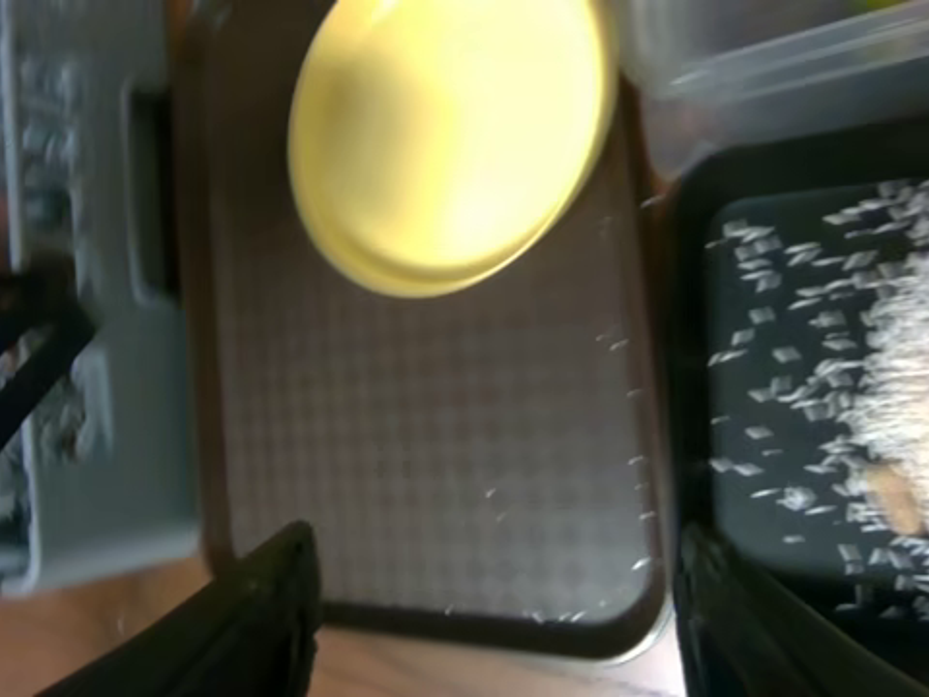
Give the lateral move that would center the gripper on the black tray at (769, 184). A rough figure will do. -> 11 cm right
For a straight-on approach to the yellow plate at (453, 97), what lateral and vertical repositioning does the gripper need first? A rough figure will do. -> 2 cm left, 5 cm up
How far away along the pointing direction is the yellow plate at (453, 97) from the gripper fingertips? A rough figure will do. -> 28 cm
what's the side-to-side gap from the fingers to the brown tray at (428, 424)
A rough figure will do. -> 3 cm left
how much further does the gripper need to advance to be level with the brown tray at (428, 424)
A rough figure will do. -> 21 cm
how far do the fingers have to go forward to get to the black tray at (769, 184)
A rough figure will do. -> 19 cm
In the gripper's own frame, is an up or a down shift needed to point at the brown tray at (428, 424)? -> down
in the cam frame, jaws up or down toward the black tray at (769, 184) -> up
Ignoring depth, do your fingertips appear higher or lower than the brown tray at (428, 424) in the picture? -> lower
